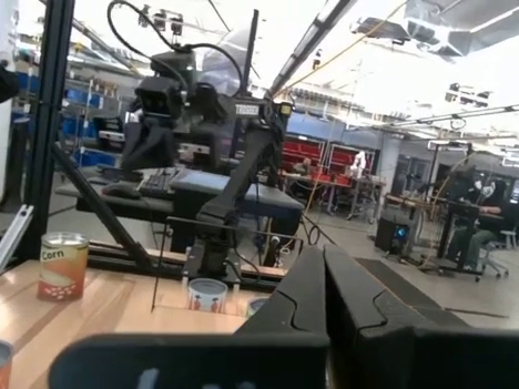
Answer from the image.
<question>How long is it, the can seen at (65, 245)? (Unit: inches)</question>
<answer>Roughly 4.2in.</answer>
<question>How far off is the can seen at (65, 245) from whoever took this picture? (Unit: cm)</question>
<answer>Its depth is about 56.4cm.</answer>
